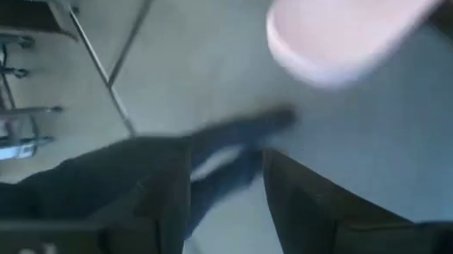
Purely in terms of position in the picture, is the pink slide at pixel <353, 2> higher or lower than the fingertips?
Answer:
Higher.
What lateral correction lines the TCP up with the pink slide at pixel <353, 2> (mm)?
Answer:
Right: 87 mm.
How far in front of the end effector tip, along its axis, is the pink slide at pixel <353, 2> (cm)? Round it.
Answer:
10 cm.
